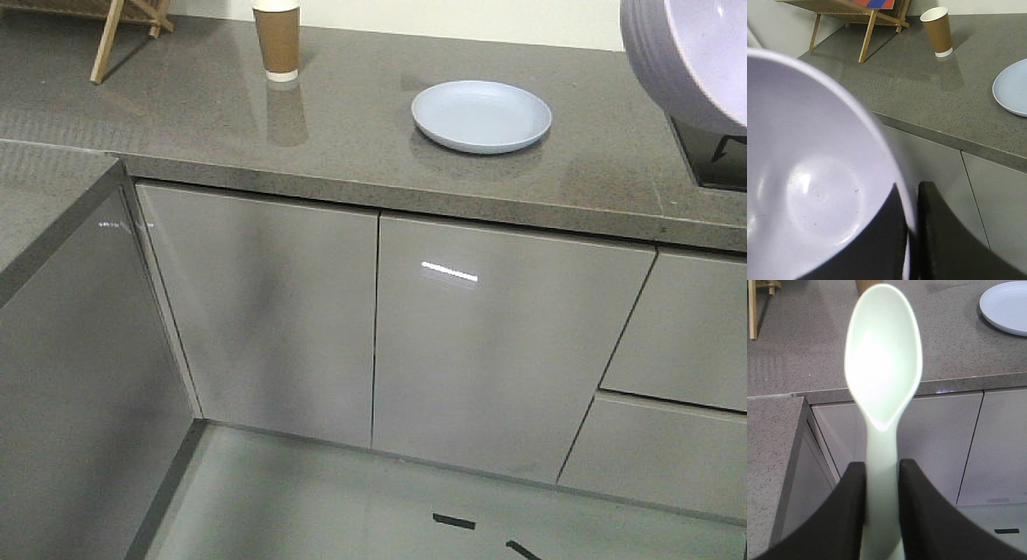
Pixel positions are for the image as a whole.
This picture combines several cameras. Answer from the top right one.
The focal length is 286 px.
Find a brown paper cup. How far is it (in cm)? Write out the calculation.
Pixel: (937, 32)
Edge pixels: (928, 36), (949, 27)
Apparent size = sqrt((949 - 928)**2 + (36 - 27)**2) = 23 px
Real size ~ 6.9 cm
Depth = focal length * real size / apparent size = 286 * 6.9 / 23 = 85.8 cm
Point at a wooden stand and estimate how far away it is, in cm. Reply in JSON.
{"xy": [860, 15], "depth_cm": 111.7}
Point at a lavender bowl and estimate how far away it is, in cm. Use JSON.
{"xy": [798, 174], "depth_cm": 16.2}
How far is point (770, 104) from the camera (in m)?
0.141
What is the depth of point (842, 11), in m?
1.126
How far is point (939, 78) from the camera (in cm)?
85.0
